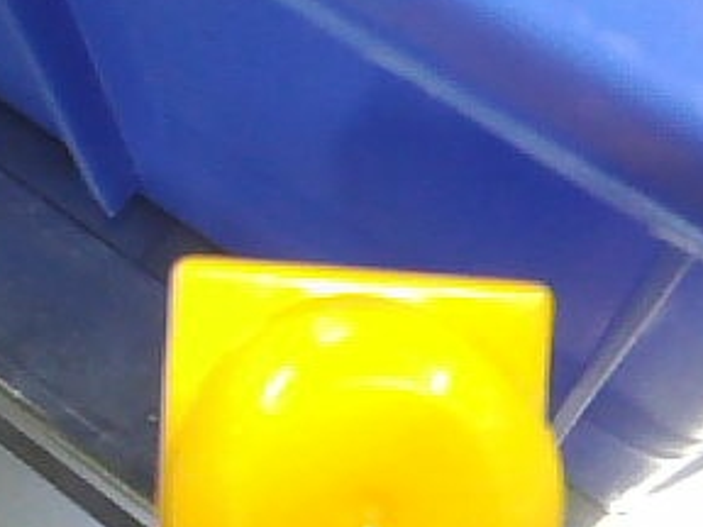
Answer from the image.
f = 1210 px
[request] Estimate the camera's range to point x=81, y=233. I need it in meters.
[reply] 0.253
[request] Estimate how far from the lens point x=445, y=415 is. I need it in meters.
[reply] 0.073
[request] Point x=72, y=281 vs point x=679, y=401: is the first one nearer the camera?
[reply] no
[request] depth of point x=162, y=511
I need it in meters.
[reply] 0.085
